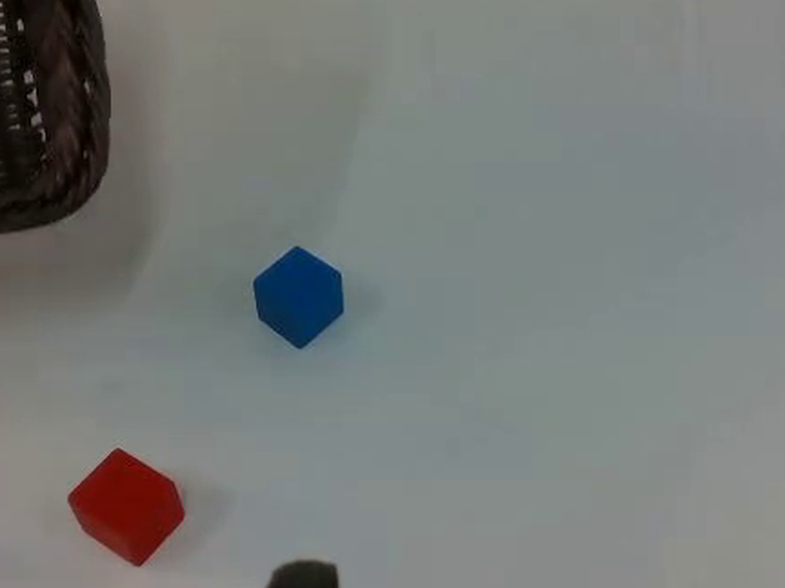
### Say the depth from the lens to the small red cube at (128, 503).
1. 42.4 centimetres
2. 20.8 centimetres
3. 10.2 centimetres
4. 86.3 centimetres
1

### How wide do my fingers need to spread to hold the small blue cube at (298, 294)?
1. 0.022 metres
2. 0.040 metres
2

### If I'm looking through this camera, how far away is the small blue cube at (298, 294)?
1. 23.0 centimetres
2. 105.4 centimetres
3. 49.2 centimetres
3

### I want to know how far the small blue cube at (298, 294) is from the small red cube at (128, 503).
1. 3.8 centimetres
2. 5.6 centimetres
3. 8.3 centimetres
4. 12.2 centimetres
4

